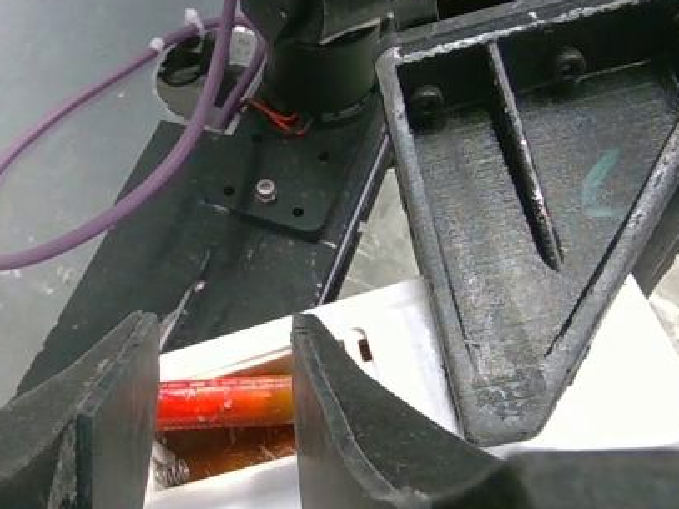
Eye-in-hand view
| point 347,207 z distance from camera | 39.5 cm |
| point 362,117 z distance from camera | 41.8 cm |
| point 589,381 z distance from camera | 14.1 cm |
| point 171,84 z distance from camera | 43.2 cm |
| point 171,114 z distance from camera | 42.3 cm |
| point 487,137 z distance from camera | 15.9 cm |
